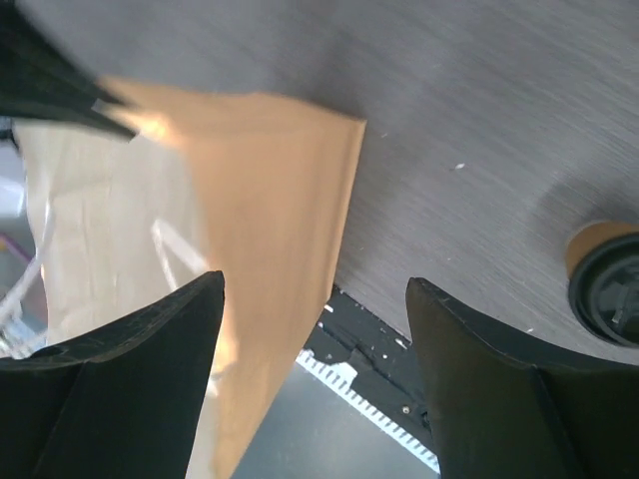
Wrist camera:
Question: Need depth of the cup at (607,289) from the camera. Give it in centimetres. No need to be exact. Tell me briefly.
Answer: In this image, the depth of the cup at (607,289) is roughly 27 cm.

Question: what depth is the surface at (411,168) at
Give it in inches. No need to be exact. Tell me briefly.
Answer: The range from the camera to the surface at (411,168) is 16 in.

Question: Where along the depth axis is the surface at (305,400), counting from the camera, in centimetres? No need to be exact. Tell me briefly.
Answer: Measured from the camera, the surface at (305,400) is 53 cm away.

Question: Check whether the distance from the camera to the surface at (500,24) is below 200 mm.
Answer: no

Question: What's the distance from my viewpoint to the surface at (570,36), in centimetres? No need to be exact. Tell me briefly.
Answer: In camera coordinates, the surface at (570,36) has a depth of 32 cm.

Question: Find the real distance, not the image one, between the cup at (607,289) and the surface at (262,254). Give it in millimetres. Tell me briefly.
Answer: A string stretched from the cup at (607,289) to the surface at (262,254) would measure 240 mm.

